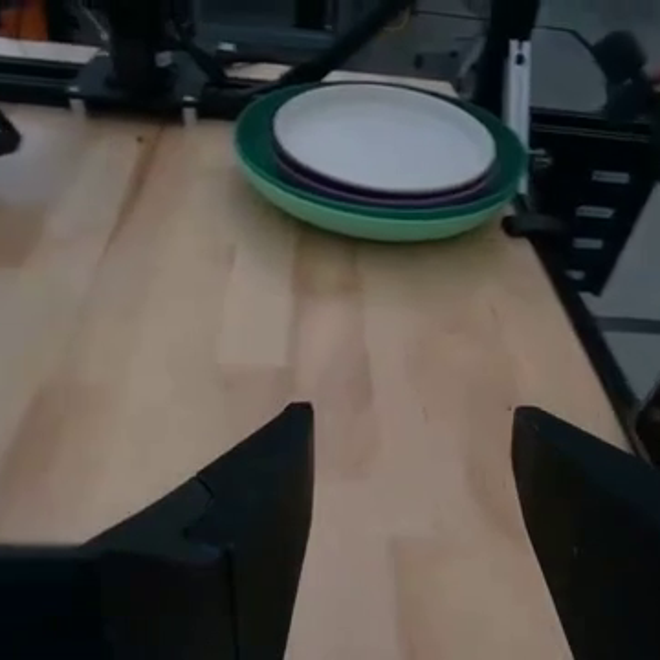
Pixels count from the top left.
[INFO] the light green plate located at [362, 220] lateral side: Left.
